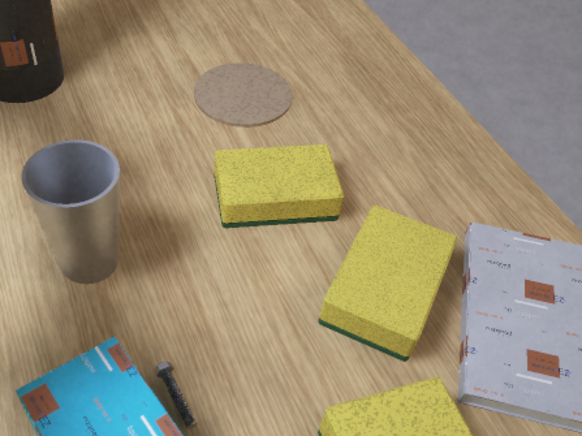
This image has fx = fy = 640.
Prompt: Estimate how far the bolt at 175,392 lies from the sponge at 388,283 in the physical scene. Roughly is fine. Reply in plain English.
Response: The distance from the sponge at 388,283 to the bolt at 175,392 is 18 cm.

Prompt: Which is the more faraway one, pixel 504,290 or the bolt at 175,392? Reply in plain English.
Response: In this photo, of pixel 504,290 and the bolt at 175,392, the more distant one is pixel 504,290.

Prompt: What's the z-distance of the cup at 83,223 from the camera? Roughly is fine. Reply in plain English.
Response: Relative to the camera, the cup at 83,223 sits at a depth of 45 cm.

Prompt: Which one is deeper in the image, pixel 276,106 or pixel 533,345? Reply in plain English.
Response: Measured from the camera, the farther of pixel 533,345 and pixel 276,106 is pixel 276,106.

Prompt: Work out how far pixel 0,87 is from the cup at 83,223. Roughly is fine. Reply in plain English.
Response: Between pixel 0,87 and the cup at 83,223, the distance is 27 cm.

